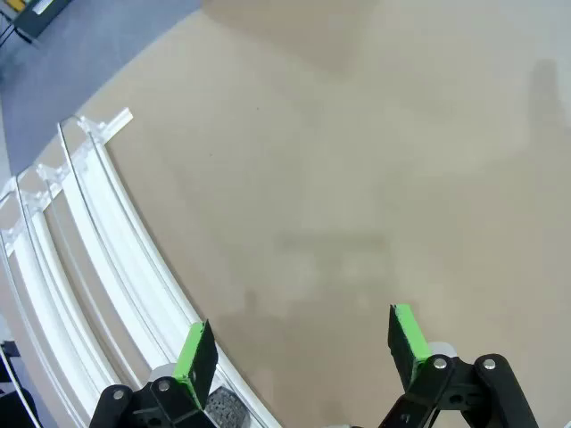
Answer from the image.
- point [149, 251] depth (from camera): 256 mm
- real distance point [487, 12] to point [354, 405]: 403 mm
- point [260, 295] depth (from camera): 246 mm
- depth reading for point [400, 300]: 228 mm
